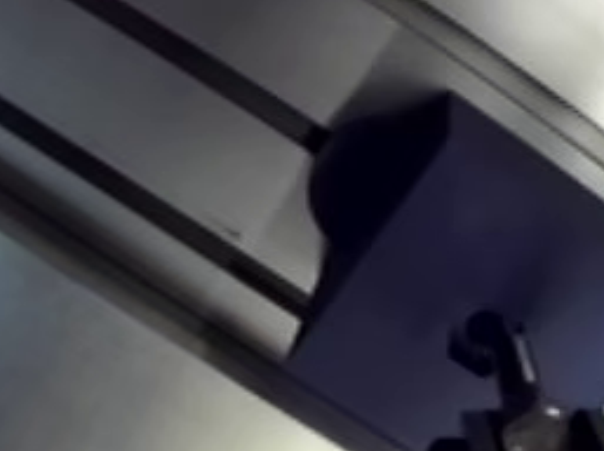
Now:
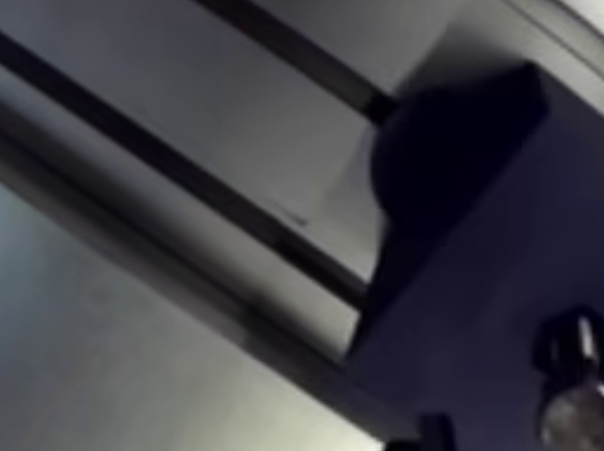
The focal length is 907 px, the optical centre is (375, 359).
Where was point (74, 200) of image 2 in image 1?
[36, 223]
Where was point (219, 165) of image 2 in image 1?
[164, 187]
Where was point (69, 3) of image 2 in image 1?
[26, 46]
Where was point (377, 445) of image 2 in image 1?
[316, 434]
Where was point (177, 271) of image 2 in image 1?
[131, 283]
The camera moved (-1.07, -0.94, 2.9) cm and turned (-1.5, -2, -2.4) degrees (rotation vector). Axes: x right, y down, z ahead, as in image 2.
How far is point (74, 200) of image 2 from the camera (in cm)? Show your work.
Same point in image 1: (36, 223)
Lens distortion: too large to triangulate
Depth by eye: about 26.4 cm
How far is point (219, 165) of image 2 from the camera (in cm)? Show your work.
Same point in image 1: (164, 187)
Lens distortion: too large to triangulate
Depth by eye: about 25.6 cm
